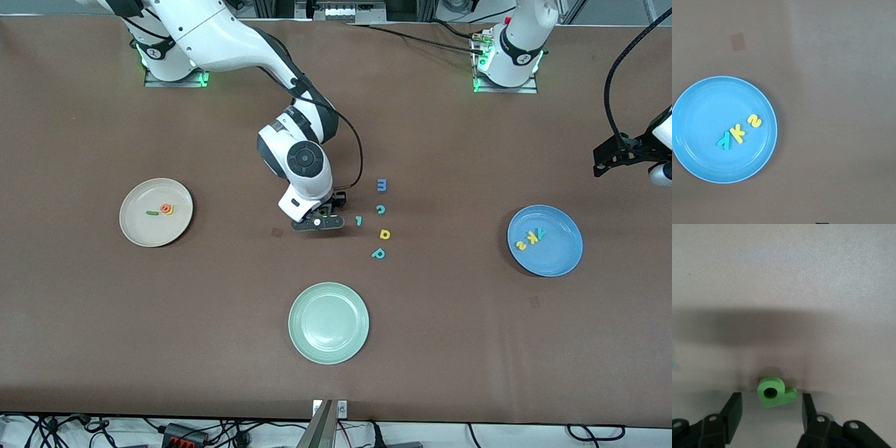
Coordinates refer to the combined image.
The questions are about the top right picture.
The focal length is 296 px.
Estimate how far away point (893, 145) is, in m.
0.55
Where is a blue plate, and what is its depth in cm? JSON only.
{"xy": [692, 146], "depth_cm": 55.4}
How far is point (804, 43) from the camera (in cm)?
53.9
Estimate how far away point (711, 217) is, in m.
0.58
